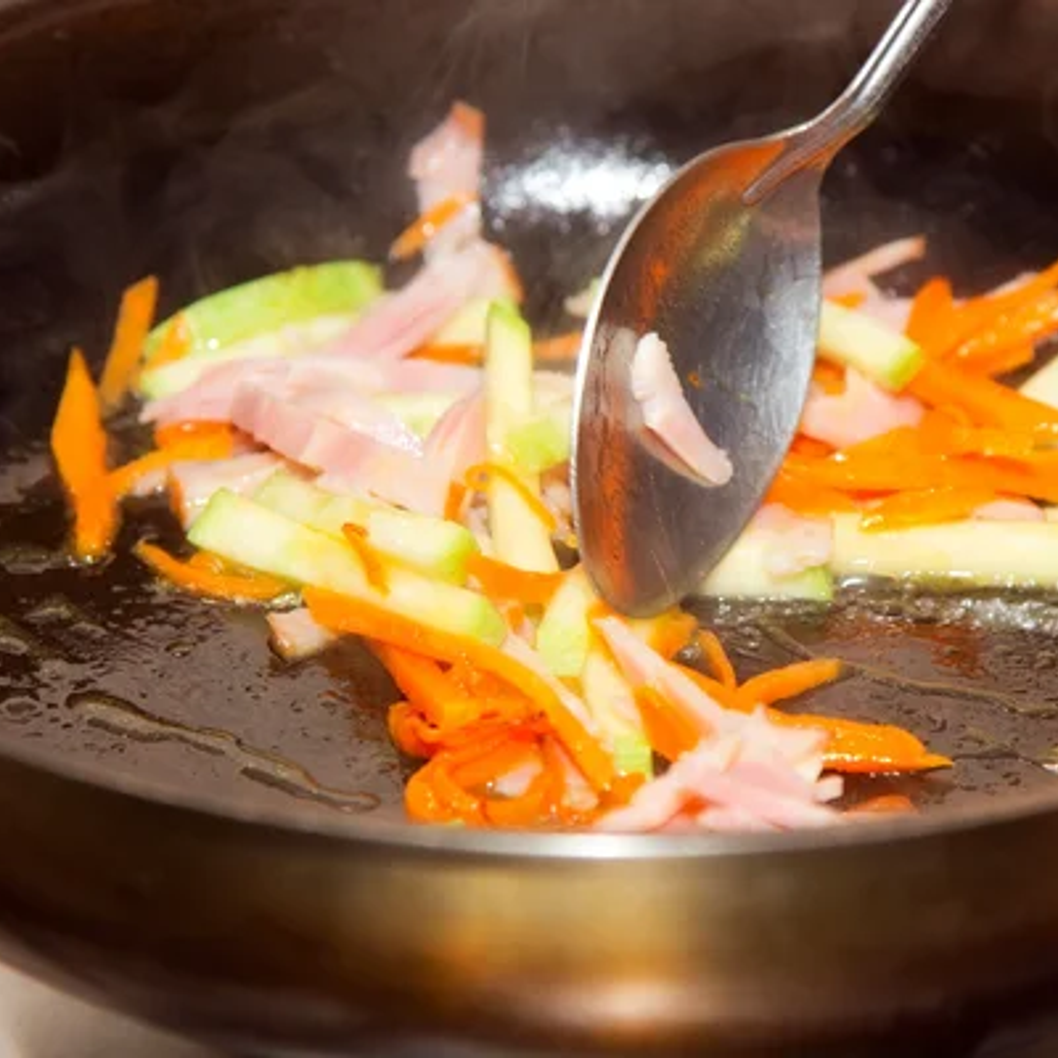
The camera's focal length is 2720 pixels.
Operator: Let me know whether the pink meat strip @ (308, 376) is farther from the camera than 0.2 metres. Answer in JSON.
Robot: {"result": true}
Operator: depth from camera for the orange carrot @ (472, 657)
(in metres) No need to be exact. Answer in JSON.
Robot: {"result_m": 0.36}
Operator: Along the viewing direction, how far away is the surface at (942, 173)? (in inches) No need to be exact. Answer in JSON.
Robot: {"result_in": 17}
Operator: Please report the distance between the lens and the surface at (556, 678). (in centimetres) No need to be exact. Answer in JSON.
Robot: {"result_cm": 36}
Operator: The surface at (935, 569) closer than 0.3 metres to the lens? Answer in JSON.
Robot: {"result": false}
